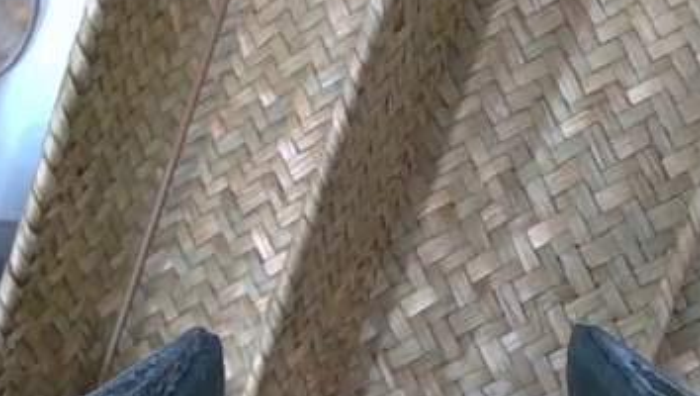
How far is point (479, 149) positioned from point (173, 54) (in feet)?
0.34

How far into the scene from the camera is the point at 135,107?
277 millimetres

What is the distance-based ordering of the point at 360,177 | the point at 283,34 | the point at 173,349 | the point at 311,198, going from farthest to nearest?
the point at 283,34
the point at 360,177
the point at 311,198
the point at 173,349

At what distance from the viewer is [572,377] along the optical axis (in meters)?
0.14

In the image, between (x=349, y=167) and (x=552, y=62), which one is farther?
(x=552, y=62)

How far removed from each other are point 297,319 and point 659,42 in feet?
0.42

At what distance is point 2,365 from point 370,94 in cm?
13.1

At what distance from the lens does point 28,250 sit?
0.801 feet

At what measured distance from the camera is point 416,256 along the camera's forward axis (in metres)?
0.26

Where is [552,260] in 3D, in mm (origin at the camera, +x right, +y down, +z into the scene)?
(59, 18, 244)

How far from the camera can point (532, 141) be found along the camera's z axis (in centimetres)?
24.9

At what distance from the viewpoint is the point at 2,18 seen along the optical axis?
327 millimetres

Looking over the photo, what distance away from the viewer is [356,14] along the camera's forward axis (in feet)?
0.90

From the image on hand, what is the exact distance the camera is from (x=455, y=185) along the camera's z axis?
25.7 centimetres

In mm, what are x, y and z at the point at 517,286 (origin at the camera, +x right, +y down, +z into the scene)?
(49, 26, 248)

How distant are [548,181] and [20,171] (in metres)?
0.19

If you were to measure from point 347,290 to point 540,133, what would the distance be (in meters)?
0.07

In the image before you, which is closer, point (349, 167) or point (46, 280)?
point (349, 167)

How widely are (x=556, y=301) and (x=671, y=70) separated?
73mm

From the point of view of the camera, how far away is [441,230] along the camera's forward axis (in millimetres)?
258

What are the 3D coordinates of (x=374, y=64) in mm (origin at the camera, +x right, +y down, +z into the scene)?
(7, -33, 216)

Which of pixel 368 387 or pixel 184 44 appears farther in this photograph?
pixel 184 44

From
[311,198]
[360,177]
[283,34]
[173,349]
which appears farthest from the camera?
[283,34]
